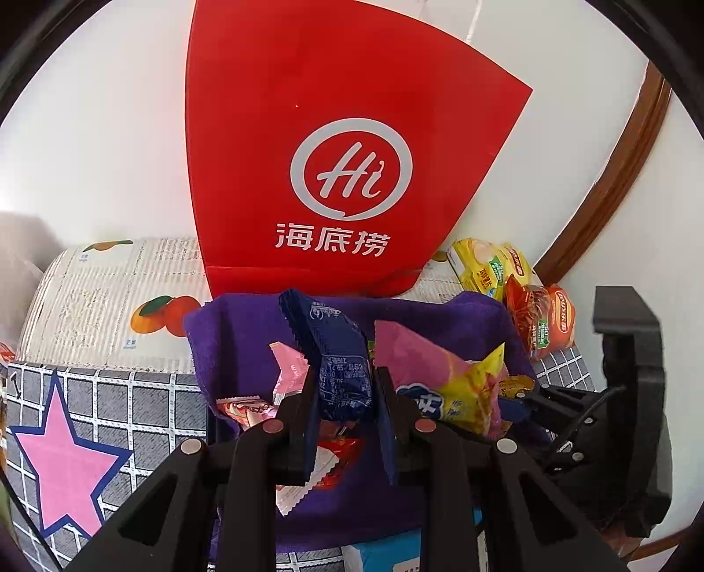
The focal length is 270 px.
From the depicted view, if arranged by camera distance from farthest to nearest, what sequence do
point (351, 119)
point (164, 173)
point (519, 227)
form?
1. point (519, 227)
2. point (164, 173)
3. point (351, 119)

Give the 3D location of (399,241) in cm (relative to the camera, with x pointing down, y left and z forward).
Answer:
(-5.6, -4.6, 23.2)

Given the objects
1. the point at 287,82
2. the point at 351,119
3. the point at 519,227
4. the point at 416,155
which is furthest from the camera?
the point at 519,227

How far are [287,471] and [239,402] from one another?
12.4cm

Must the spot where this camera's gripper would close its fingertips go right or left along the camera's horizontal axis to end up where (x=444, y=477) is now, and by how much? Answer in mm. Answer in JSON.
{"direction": "right", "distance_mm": 25}

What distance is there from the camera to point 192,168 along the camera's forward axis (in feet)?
0.458

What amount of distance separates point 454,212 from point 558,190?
0.369 meters

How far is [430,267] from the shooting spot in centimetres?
38.3

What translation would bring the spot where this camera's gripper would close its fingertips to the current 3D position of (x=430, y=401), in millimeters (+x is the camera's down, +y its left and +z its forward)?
(20, -47, 11)

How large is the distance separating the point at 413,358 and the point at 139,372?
23.0 centimetres

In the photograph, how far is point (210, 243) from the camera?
200mm

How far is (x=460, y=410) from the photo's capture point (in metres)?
0.138

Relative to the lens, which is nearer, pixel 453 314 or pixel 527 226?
pixel 453 314

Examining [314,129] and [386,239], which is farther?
[386,239]

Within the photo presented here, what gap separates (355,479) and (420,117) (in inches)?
10.64

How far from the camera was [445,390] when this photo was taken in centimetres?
14.3

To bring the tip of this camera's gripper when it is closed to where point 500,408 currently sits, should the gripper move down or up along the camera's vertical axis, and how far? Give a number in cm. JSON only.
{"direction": "down", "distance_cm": 4.3}

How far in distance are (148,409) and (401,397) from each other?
0.691ft

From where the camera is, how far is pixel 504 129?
0.145 meters

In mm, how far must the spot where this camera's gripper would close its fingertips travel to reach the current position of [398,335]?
48

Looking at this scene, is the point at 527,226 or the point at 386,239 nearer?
the point at 386,239

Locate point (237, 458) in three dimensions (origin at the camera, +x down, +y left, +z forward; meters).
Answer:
(0.042, 0.030, 0.061)

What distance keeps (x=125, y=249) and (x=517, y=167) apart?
569 mm

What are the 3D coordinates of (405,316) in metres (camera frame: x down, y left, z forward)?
(0.011, -0.060, 0.275)

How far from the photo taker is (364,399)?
100mm

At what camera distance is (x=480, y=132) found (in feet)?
0.483

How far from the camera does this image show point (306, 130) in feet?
0.449
